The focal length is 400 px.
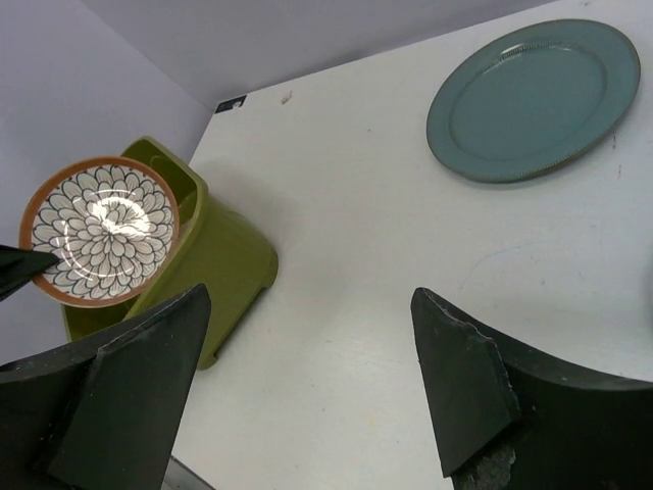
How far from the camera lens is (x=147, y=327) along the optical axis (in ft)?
0.326

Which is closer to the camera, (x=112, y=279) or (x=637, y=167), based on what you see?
(x=637, y=167)

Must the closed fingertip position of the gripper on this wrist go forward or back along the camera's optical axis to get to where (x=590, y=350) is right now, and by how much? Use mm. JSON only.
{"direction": "forward", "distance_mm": 178}

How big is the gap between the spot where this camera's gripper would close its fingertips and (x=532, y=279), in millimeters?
305

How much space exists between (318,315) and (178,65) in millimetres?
700

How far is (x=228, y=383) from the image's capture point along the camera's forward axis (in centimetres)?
55.6

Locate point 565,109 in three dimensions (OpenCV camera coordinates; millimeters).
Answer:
(256, -151, 424)

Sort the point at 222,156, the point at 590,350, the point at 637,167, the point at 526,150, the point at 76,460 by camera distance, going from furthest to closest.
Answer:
the point at 222,156, the point at 526,150, the point at 637,167, the point at 590,350, the point at 76,460

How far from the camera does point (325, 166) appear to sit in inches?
24.91

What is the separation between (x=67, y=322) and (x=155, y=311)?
0.550 m

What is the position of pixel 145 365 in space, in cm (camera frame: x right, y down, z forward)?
(-4.4, 2.8, 9.7)

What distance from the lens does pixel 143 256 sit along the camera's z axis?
52.2 centimetres

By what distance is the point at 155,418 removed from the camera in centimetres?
10.2

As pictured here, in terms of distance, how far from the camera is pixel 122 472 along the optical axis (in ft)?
0.287

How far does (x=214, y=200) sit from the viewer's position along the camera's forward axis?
1.598 feet

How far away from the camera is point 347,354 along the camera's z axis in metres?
0.463

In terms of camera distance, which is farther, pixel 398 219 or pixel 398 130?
pixel 398 130

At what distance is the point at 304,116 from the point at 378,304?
417 mm

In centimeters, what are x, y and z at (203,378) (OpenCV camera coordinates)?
(-18.2, 18.8, 58.9)

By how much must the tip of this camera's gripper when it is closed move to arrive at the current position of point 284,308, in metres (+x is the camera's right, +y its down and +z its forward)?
(-0.053, 0.063, 0.405)

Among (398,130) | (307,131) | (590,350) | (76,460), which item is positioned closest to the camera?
(76,460)

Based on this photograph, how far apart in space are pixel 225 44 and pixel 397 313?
0.649 m

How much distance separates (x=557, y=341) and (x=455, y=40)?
1.491 feet

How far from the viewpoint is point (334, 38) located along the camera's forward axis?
2.282 ft

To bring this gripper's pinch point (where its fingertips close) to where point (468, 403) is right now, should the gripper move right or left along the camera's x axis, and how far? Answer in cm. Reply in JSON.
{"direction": "right", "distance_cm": 3.9}

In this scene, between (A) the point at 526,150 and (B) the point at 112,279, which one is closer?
(A) the point at 526,150

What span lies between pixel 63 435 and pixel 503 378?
78 millimetres
